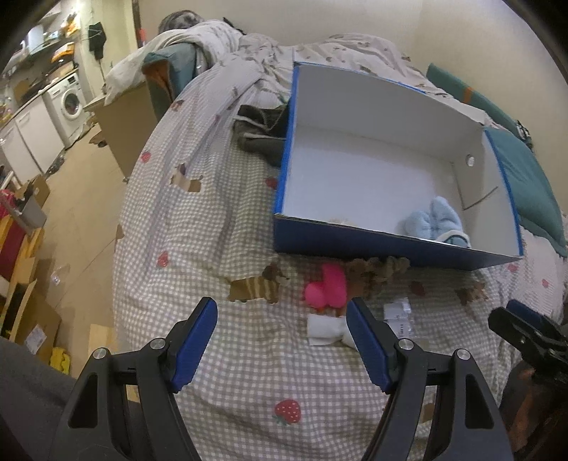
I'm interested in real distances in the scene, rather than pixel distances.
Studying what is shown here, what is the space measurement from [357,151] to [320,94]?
11.2 centimetres

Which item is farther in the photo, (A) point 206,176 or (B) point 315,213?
(A) point 206,176

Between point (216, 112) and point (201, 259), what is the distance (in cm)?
31.3

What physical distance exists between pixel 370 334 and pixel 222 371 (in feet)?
0.49

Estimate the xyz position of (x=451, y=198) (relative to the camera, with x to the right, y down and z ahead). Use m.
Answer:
(0.305, -0.077, 0.300)

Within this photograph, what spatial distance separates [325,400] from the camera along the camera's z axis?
0.15 metres

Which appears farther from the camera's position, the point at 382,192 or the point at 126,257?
the point at 382,192

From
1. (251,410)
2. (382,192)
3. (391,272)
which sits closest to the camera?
(251,410)

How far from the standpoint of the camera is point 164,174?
299 mm

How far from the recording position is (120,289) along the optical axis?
0.21 meters

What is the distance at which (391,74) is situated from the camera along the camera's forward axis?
2.676ft

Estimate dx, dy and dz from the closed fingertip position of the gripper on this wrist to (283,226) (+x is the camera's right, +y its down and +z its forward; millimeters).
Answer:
(1, -46, 46)

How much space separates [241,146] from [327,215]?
7.89 inches

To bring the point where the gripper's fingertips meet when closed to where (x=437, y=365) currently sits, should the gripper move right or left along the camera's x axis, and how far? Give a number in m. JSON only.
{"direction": "right", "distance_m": 0.061}

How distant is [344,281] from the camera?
8.34 inches

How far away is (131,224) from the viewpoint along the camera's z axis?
0.26 meters

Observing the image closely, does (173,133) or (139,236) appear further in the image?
(173,133)

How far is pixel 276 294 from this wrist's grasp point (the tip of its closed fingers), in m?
0.09

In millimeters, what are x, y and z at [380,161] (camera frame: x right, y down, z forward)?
(161, -130, 315)

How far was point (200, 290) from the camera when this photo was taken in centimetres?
22.5

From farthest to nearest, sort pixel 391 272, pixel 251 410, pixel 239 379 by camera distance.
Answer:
1. pixel 391 272
2. pixel 239 379
3. pixel 251 410

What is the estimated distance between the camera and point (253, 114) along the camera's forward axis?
14.87 inches

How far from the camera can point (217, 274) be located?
23.7 cm

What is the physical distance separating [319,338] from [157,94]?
57.2cm

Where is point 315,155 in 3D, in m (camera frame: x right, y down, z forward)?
(0.052, -0.133, 0.316)

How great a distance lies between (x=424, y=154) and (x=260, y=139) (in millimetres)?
307

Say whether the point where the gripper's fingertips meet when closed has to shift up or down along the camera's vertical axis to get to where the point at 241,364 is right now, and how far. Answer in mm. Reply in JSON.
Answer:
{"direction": "down", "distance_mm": 78}
